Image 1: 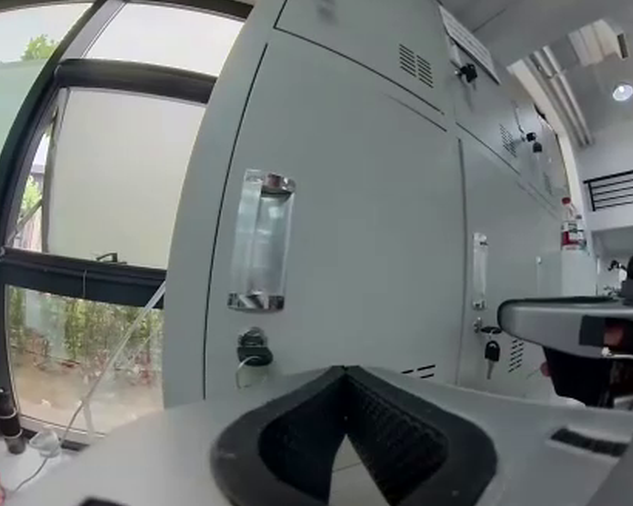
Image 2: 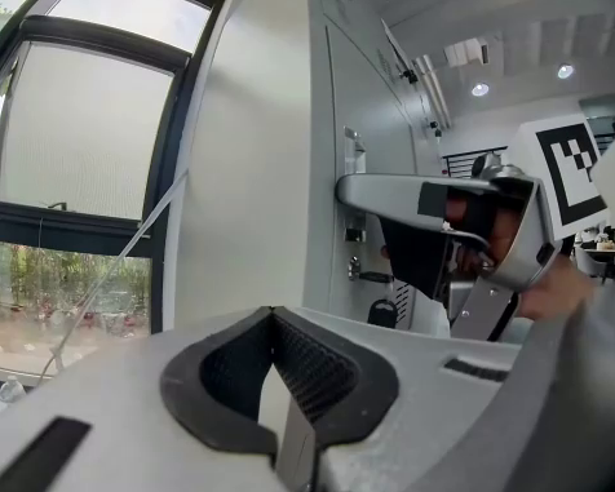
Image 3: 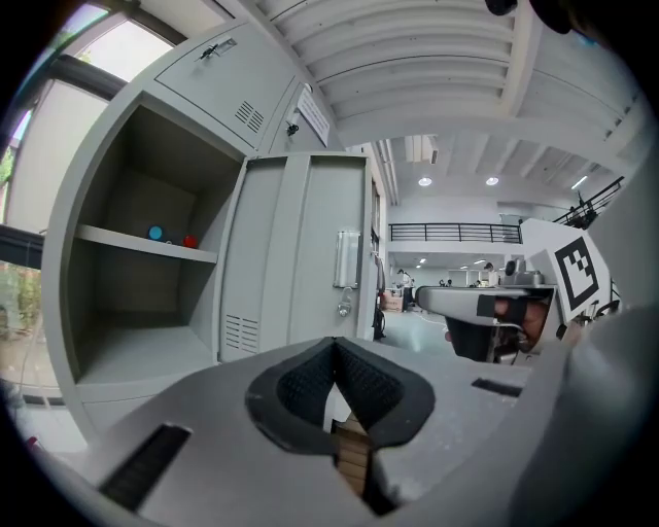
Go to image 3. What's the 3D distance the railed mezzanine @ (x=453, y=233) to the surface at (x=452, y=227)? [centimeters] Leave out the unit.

22.6

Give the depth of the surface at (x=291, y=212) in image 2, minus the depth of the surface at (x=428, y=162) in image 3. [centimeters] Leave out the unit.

-435.6

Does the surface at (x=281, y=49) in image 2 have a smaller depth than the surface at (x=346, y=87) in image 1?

yes

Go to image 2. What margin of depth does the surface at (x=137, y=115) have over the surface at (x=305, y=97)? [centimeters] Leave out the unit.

37.5

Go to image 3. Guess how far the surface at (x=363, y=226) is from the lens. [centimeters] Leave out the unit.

23.7

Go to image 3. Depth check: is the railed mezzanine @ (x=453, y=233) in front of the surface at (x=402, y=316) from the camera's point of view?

no

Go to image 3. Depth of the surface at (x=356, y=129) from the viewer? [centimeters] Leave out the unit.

133.5

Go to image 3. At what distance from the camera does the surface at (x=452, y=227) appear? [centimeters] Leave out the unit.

541.7

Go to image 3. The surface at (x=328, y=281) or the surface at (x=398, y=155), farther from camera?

surface at (x=398, y=155)

